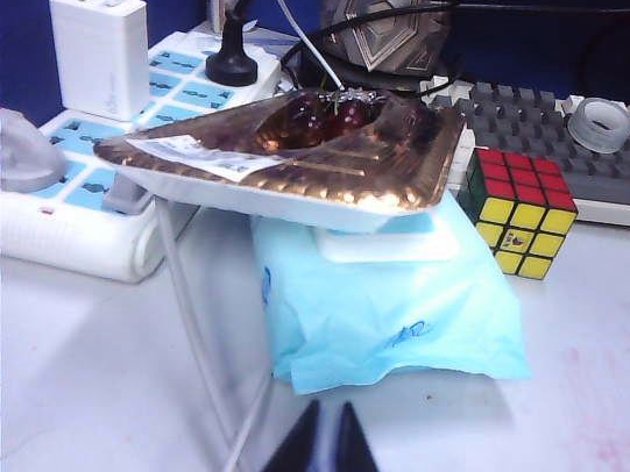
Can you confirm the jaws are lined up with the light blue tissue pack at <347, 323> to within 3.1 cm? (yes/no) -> no
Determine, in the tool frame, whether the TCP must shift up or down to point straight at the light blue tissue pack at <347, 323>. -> down
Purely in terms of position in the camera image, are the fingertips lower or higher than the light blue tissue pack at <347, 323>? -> lower
